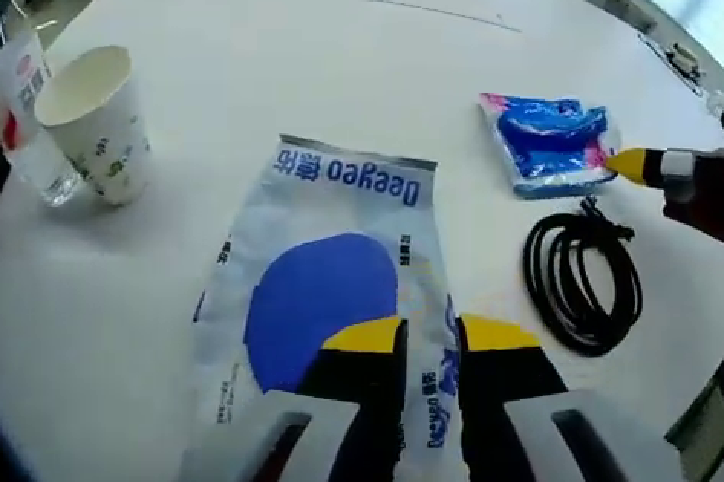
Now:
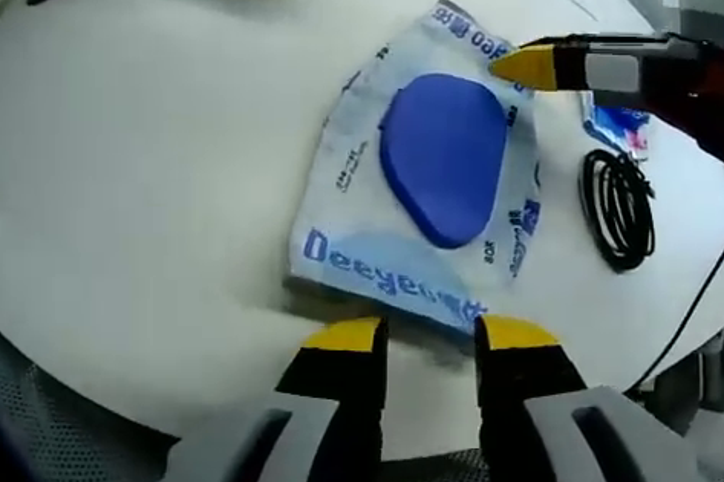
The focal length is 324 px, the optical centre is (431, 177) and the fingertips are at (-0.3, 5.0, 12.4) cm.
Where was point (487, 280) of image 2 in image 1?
[404, 469]
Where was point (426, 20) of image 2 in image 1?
[267, 178]
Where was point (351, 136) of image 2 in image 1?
[217, 365]
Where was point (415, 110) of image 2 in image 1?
[277, 306]
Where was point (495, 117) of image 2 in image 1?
[380, 264]
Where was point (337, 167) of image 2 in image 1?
[213, 405]
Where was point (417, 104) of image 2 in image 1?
[278, 297]
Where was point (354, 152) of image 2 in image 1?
[226, 382]
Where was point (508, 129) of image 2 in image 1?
[402, 269]
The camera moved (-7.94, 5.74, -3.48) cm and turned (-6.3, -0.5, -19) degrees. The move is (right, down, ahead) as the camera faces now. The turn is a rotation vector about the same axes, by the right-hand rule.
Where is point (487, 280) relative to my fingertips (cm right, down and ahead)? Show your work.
In image 1: (404, 469)
Lens distortion: too large to triangulate
Estimated depth ≈ 15.2 cm
Right of the camera ≈ 2.7 cm
Down from the camera ≈ 5.1 cm
Offset = (right, down, depth) - fingertips = (2.7, 5.1, 15.2) - (-0.3, 5.0, 12.4) = (3.0, 0.1, 2.8) cm
Between the fingers? no
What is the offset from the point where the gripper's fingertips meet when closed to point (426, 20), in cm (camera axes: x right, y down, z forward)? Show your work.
In image 1: (267, 178)
Lens distortion: too large to triangulate
Estimated depth ≈ 20.4 cm
Right of the camera ≈ -0.4 cm
Down from the camera ≈ -10.7 cm
Offset = (right, down, depth) - fingertips = (-0.4, -10.7, 20.4) - (-0.3, 5.0, 12.4) = (-0.1, -15.7, 8.0) cm
Between the fingers? no
